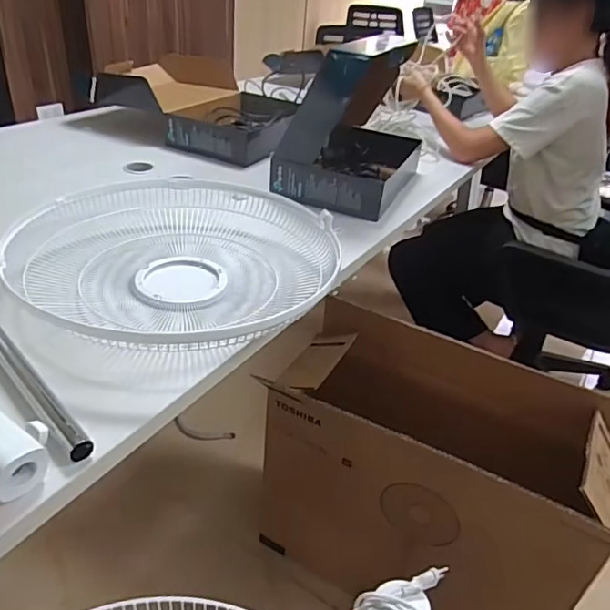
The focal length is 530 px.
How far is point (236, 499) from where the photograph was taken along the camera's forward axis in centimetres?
129.2

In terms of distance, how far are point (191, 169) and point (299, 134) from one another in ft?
0.91

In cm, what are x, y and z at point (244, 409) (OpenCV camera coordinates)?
(-16.9, 29.1, 147.3)

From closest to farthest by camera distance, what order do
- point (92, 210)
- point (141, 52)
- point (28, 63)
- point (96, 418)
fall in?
point (96, 418) < point (92, 210) < point (28, 63) < point (141, 52)

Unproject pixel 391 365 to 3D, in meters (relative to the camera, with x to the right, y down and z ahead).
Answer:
(0.173, 0.122, 1.062)

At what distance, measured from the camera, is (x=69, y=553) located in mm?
1199

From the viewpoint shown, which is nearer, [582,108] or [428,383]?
[428,383]

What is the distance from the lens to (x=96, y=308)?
0.71 metres

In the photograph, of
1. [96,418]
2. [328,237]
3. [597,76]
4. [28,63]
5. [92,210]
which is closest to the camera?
[96,418]

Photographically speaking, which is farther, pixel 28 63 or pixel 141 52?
pixel 141 52

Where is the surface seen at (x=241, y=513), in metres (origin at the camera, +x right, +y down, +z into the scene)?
(-0.152, 0.503, 1.271)

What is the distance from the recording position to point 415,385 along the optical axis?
1057mm

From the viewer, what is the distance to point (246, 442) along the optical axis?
146.8 centimetres

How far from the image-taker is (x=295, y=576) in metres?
1.16

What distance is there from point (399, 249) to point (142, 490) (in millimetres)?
1000

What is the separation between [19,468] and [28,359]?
163mm

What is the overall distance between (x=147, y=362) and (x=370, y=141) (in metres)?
0.78

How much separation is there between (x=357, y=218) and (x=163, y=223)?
1.189ft

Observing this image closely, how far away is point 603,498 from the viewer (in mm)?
789

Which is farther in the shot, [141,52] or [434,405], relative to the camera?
[141,52]

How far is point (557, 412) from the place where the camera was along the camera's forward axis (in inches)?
36.97

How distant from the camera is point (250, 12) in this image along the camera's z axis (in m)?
2.49

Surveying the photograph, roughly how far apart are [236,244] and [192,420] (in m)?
0.78
